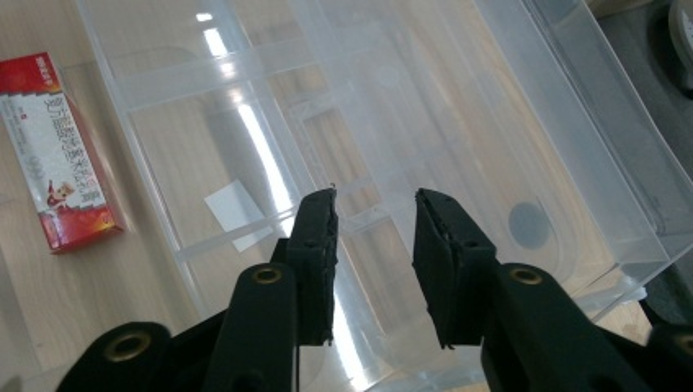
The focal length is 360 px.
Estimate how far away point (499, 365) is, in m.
0.068
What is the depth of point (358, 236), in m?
0.310
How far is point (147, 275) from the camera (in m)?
0.259
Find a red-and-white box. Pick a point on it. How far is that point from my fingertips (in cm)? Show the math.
Where the fingertips would meet: at (373, 223), depth ≈ 11.2 cm
Red-and-white box: at (49, 134), depth ≈ 23.9 cm
Forward = object depth − fingertip depth = 23.9 − 11.2 = 12.7 cm
Right of the fingertips ≈ -21.0 cm
Down from the fingertips ≈ -5.1 cm
Distance = √(forward² + right² + down²) = √(12.7² + (-21.0)² + (-5.1)²) = 25.1 cm
